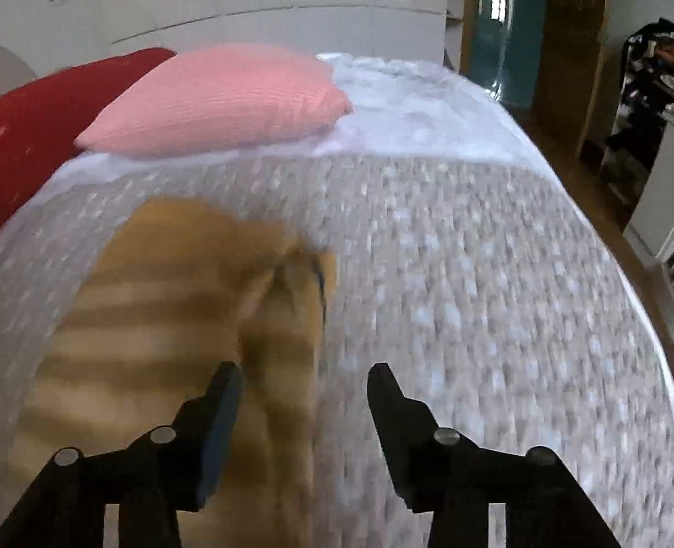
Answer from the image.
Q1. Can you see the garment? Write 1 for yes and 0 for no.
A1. 1

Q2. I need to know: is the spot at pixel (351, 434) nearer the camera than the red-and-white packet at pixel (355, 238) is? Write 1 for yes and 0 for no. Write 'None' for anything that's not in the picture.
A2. None

